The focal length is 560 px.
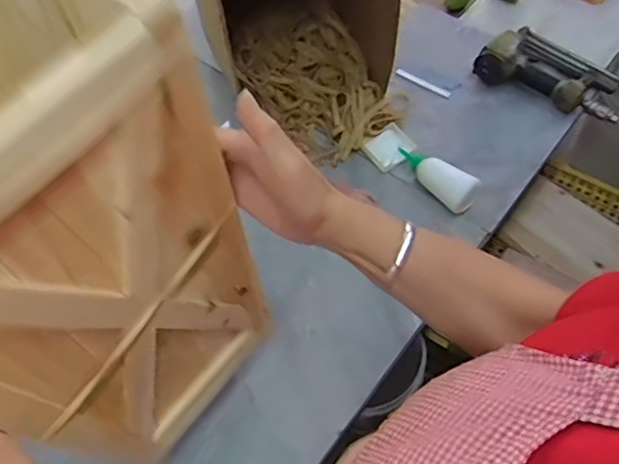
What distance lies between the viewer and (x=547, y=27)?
48.14 inches

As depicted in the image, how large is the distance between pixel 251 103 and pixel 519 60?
31.01 inches

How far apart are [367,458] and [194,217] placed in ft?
0.747

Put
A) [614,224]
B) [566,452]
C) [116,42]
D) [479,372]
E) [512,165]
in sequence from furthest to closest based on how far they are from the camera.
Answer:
[614,224]
[512,165]
[479,372]
[116,42]
[566,452]

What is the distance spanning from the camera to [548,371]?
30.6cm

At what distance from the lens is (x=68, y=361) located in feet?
1.379

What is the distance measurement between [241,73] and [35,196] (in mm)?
653

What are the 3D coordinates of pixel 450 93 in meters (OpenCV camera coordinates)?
(0.260, -0.256, 1.030)

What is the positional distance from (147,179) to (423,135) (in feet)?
2.257

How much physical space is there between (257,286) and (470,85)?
2.185 feet

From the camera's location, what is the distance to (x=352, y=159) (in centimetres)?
97.0

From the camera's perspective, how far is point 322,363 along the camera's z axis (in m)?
0.815

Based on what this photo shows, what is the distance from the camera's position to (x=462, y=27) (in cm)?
110.5

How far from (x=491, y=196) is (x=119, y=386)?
0.639 metres

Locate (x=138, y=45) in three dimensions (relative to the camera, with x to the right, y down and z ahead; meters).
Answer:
(-0.096, -0.105, 0.315)

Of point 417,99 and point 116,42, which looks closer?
point 116,42

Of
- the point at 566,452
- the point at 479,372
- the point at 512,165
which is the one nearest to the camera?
the point at 566,452

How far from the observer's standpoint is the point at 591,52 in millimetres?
1260

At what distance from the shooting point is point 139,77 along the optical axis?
1.072 ft

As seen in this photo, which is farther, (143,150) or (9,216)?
(143,150)

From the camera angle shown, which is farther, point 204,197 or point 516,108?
point 516,108

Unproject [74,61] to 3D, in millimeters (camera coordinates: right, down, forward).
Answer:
(-126, -92, 302)

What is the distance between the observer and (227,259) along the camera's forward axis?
0.525 metres
